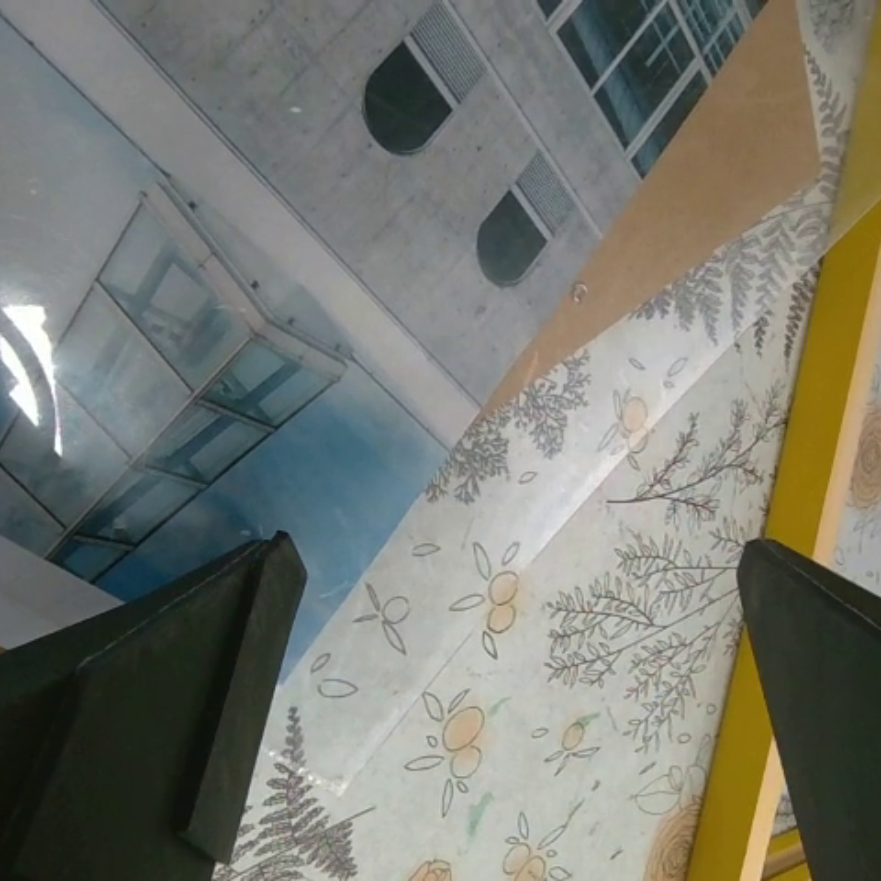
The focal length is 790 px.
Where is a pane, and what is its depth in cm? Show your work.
Pixel: (65, 478)
Edge pixels: (22, 417), (100, 495)
Span in pixels = √((100 − 22)² + (495 − 417)²) = 110 px
Actual span ≈ 1.7 cm
Depth = focal length × actual span / span in pixels = 790 × 1.7 / 110 = 12.2 cm
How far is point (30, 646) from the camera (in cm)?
9.1
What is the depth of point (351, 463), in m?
0.159
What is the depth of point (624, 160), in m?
0.195
